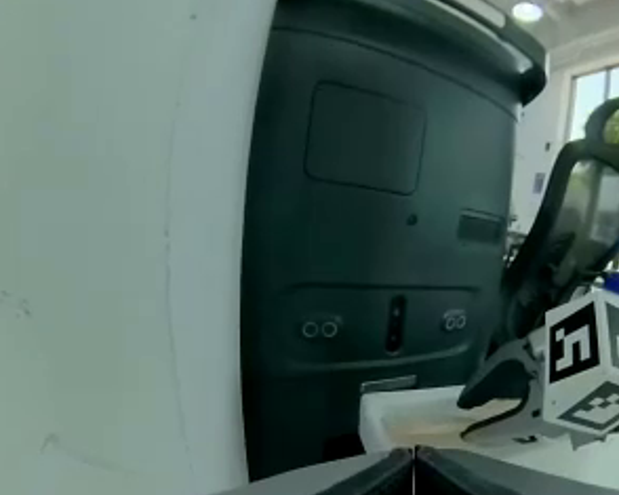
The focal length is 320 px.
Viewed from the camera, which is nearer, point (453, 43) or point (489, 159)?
point (453, 43)

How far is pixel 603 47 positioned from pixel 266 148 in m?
6.406

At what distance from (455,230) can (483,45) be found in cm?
28.5

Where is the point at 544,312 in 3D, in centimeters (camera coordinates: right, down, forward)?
(66.1, 17.6, 72.8)

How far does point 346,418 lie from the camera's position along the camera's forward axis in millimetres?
453

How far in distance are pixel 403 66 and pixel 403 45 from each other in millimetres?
29

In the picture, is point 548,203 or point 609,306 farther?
point 548,203

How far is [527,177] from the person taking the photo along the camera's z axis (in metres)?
5.183

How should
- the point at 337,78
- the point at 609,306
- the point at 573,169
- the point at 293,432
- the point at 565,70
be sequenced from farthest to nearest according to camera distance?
the point at 565,70 → the point at 573,169 → the point at 293,432 → the point at 337,78 → the point at 609,306

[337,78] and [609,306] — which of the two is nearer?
[609,306]

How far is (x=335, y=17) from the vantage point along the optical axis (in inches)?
14.37

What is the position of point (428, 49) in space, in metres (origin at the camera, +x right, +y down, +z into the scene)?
(0.149, -0.282, 0.393)

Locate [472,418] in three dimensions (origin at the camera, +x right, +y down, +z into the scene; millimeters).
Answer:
(175, 191, 289)

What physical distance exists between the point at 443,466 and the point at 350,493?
0.100 ft

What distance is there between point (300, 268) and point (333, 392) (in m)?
0.195

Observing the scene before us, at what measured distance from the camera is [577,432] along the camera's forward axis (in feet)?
0.556

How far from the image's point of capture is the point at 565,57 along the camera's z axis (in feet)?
13.497

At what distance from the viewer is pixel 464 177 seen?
444 mm

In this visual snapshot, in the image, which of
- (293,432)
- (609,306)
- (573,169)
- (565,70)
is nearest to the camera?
(609,306)

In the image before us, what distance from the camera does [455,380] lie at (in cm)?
50.3

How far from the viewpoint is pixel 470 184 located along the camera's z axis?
1.471 feet

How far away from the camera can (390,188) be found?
1.360 feet

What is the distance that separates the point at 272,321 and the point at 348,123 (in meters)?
0.267
